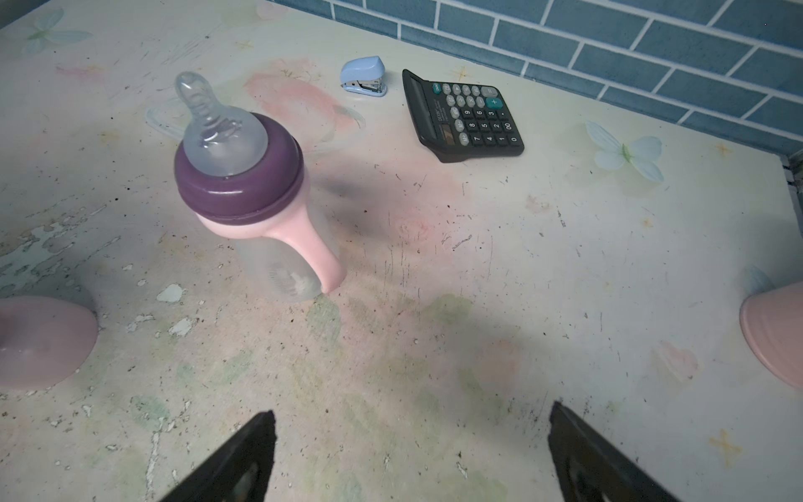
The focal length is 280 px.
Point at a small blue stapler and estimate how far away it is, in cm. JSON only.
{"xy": [361, 74], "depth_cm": 38.1}
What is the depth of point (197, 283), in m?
0.27
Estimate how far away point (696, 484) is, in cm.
22.9
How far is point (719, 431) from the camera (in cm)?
24.7
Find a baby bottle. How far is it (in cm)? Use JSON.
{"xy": [241, 173], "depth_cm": 14.5}
